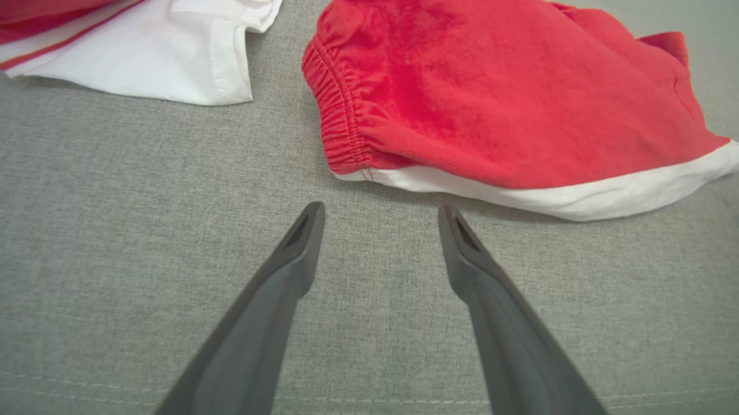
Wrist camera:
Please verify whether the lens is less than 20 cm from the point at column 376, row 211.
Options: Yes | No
Yes

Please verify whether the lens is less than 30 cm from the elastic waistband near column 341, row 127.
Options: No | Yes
Yes

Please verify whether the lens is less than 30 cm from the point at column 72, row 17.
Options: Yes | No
Yes

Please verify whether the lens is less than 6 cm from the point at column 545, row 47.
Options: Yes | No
No

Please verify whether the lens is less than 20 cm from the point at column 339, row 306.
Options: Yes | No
Yes

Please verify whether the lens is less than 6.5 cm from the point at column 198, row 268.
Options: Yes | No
No

